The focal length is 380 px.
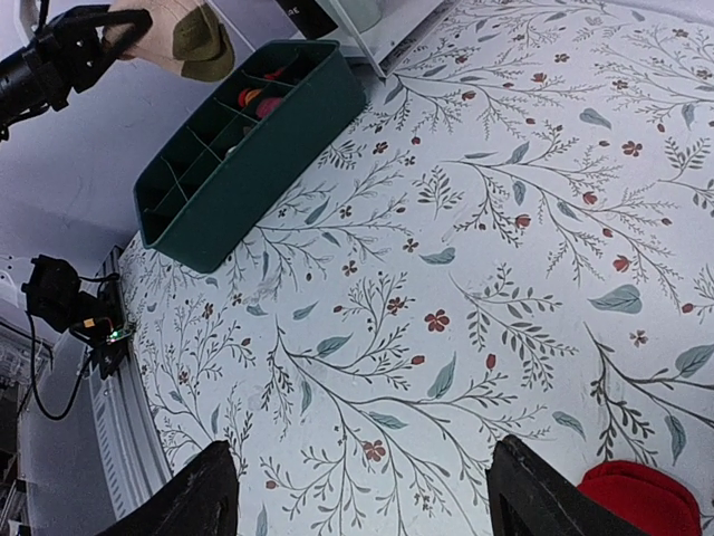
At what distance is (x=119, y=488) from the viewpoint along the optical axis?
1.087 feet

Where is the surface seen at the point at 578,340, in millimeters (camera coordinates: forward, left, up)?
(197, -130, -44)

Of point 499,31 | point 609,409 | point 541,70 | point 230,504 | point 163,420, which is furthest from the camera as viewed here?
point 499,31

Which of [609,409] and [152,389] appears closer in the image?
[609,409]

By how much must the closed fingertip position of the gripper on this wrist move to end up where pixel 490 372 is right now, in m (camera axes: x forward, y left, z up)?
(0.124, -0.079, -0.013)

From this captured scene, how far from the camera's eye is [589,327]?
0.646 ft

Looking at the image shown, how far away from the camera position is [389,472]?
21.6 cm

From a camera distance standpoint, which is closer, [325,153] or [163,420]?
[163,420]

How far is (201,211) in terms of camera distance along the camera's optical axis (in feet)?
1.189

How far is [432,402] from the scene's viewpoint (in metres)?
0.227

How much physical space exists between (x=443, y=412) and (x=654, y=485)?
135 mm

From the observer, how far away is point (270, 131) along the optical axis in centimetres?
36.4

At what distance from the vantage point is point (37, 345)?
0.616 metres

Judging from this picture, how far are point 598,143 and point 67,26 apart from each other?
1.402 ft

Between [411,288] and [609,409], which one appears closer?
[609,409]

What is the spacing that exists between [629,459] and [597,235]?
0.469 ft

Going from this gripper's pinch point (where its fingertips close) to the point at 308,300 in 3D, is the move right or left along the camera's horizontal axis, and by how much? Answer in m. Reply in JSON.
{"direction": "left", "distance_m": 0.044}

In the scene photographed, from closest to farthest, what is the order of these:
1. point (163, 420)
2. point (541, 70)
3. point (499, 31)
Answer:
1. point (541, 70)
2. point (163, 420)
3. point (499, 31)

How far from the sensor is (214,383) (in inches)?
13.09

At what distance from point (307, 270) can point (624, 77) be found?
0.348m

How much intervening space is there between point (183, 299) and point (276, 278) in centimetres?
15.5

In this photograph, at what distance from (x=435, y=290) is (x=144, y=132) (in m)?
0.633

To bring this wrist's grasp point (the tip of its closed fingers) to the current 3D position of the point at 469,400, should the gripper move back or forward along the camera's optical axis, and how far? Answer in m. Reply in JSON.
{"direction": "forward", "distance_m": 0.122}

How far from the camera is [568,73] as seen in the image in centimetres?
29.5

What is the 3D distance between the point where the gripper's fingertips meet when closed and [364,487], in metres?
0.156

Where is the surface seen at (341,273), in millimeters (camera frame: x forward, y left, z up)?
(318, 14, -6)

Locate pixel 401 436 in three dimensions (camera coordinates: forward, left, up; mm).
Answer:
(225, -27, -109)
